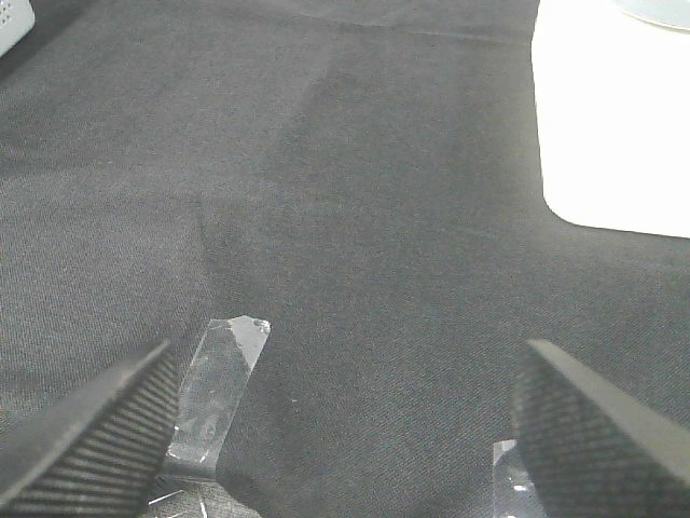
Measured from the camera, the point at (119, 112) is 20.5 in away.
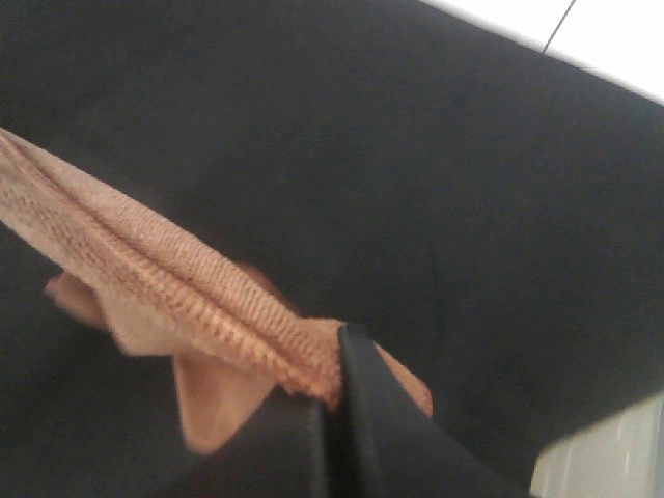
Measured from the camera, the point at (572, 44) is 28.4 in away.
